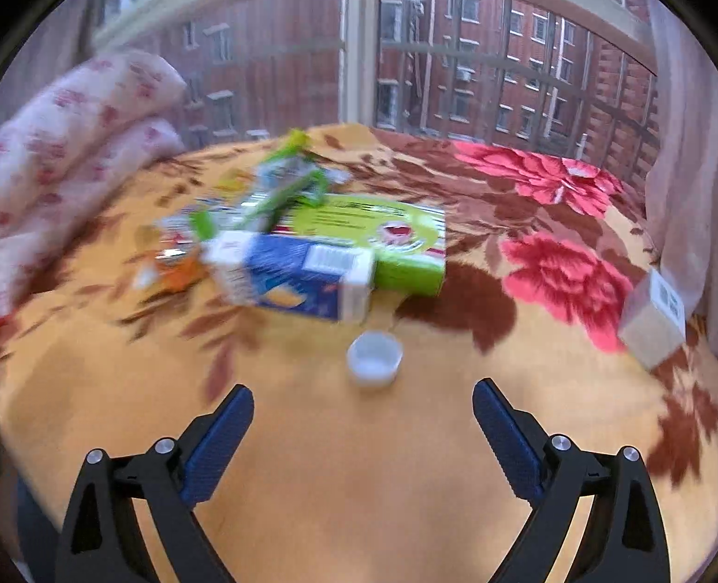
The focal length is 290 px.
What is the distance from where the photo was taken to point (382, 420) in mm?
145

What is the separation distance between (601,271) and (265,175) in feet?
1.228

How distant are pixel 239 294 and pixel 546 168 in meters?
0.560

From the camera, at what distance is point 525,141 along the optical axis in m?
0.519

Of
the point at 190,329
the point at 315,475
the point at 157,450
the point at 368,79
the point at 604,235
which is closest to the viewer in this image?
the point at 157,450

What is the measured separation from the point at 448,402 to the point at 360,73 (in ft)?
1.842

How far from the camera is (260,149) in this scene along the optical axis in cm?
47.6

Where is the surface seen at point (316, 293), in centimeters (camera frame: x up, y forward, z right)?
(-0.1, 18.6, -2.8)

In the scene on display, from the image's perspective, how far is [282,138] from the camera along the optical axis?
51.5 cm

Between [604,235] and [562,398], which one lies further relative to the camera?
[604,235]

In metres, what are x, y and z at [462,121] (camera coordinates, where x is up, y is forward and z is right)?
(0.380, 0.525, 0.226)

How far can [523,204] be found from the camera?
35.1cm

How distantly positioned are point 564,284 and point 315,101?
630 millimetres

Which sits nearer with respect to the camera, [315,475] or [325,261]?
[315,475]

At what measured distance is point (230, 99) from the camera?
1.917ft

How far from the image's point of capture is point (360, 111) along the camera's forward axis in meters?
0.485

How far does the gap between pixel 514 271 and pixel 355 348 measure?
0.179m

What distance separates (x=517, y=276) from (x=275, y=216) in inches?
8.89

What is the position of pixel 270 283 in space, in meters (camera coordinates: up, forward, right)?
(0.006, 0.185, -0.059)

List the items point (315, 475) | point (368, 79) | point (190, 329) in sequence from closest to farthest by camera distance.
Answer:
point (315, 475) < point (190, 329) < point (368, 79)

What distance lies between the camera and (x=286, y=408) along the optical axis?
14.5cm

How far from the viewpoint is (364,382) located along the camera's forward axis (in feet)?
0.553

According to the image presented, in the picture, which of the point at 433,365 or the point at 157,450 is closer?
the point at 157,450
